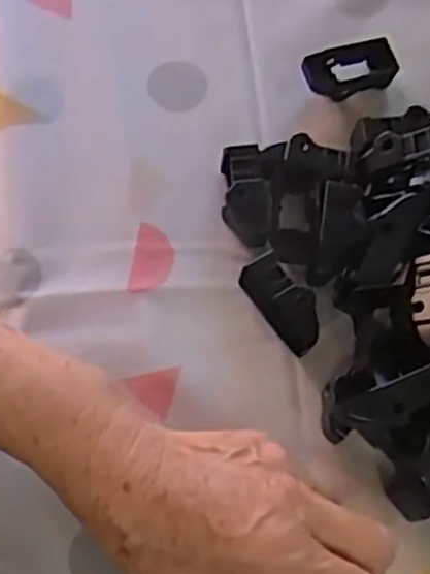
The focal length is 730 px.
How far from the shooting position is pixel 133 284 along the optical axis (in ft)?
1.203

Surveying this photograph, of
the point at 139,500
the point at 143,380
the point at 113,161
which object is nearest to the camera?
the point at 139,500

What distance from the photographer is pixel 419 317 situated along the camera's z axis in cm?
33.4

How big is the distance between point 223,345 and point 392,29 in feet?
0.692

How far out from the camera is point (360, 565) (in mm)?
291

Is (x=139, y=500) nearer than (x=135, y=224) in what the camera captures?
Yes

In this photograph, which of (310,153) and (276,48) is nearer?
(310,153)

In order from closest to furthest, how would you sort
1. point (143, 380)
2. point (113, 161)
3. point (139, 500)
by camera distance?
point (139, 500), point (143, 380), point (113, 161)

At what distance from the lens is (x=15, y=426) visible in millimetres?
279

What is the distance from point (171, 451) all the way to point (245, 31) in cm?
24.9

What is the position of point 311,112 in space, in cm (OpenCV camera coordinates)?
(5.1, -9.3, 40.6)

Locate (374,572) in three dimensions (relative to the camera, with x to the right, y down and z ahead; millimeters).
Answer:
(64, 115, 294)

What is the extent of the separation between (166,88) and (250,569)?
0.848 feet

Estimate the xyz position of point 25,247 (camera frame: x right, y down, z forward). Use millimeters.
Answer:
(-96, -20, 368)

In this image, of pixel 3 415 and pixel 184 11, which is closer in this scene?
pixel 3 415

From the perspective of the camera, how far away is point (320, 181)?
1.252 ft

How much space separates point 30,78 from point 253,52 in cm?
12.3

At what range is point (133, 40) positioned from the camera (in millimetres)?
415

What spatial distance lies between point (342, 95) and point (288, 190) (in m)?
0.066

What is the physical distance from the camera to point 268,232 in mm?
374

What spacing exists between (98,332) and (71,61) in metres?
0.158

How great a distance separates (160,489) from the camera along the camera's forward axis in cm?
27.9

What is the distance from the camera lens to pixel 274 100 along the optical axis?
409 mm
